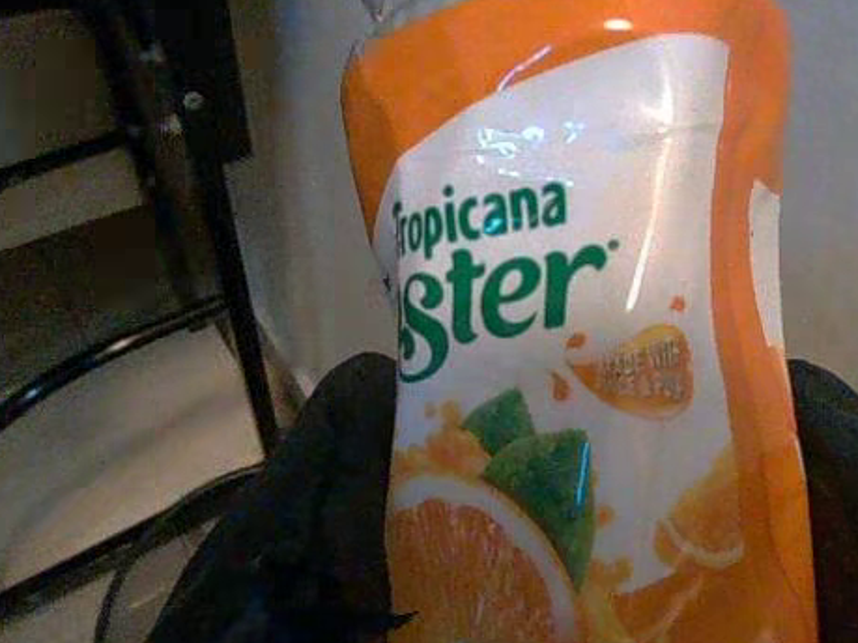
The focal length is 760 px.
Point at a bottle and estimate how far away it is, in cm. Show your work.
Location: (565, 94)
Opposite edges: (399, 346), (780, 328)
Size in the image = sqrt((780 - 399)^2 + (346 - 328)^2) = 381 px
Real size ≈ 3.7 cm
Depth = focal length * real size / size in the image = 760 * 3.7 / 381 = 7.4 cm
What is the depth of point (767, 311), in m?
0.074
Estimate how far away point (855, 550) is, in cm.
6.4
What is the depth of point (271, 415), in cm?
73.4
